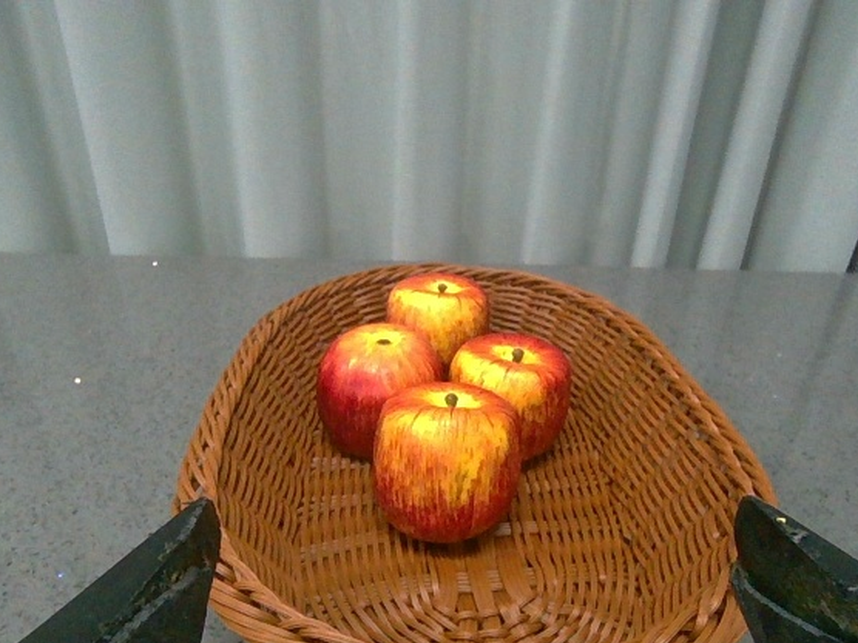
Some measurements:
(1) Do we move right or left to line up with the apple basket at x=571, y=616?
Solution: Right.
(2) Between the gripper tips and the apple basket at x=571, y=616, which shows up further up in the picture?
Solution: The gripper tips.
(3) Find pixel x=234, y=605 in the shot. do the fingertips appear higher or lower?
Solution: Higher.
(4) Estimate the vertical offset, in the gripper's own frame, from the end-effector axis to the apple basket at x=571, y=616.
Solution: 0.139 m down.
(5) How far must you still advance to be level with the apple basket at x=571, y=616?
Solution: 0.090 m.
